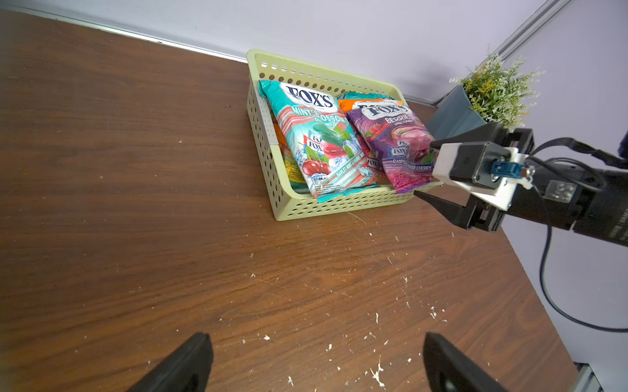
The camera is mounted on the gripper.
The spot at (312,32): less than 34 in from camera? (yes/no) Yes
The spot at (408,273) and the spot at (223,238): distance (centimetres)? Approximately 29.9 cm.
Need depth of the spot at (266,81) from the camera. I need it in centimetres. The camera is 26.8 cm from the spot at (266,81).
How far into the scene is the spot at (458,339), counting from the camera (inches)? Close to 14.4 in.
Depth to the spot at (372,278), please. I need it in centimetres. That's 34.0 cm.
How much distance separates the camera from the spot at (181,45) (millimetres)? Maybe 370 mm.
